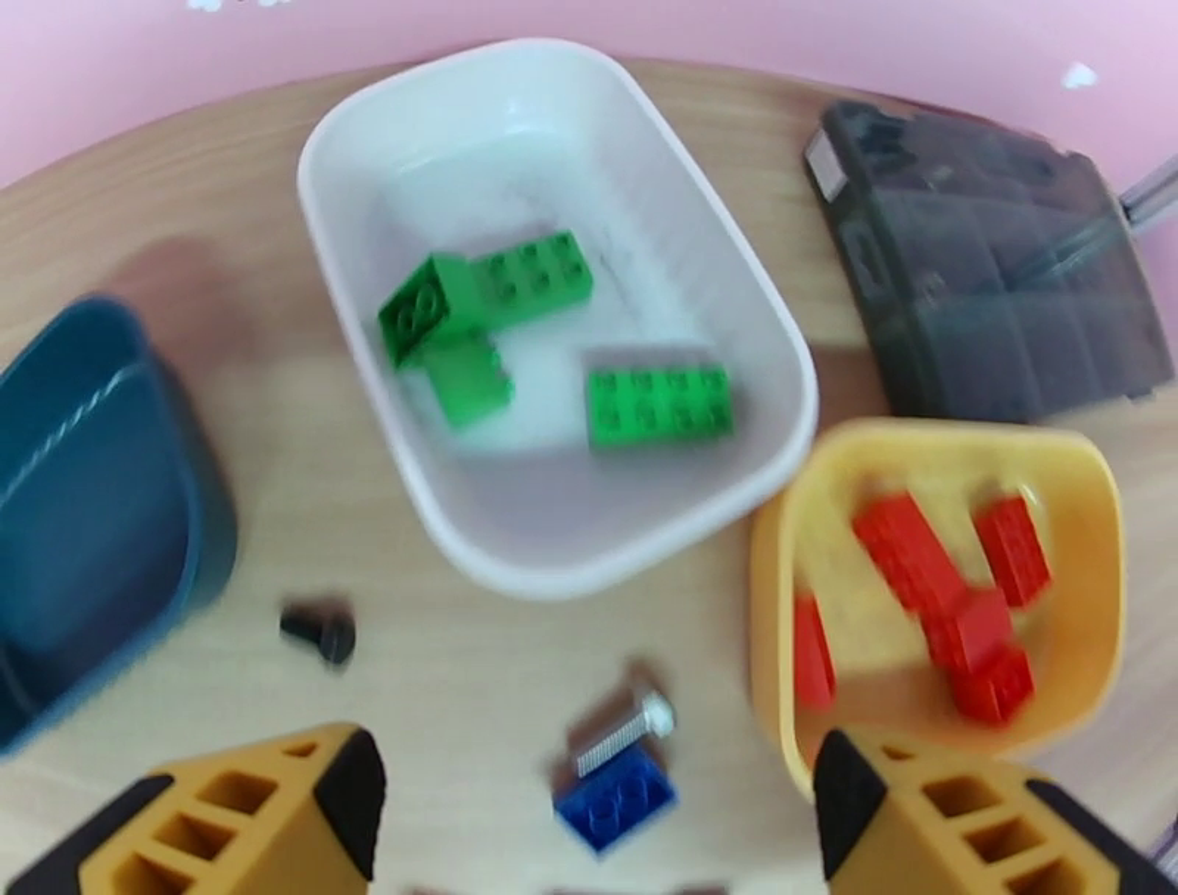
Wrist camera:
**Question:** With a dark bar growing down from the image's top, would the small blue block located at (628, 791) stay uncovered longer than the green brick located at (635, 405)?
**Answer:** Yes

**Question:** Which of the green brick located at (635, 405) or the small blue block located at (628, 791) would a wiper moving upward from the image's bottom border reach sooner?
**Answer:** The small blue block

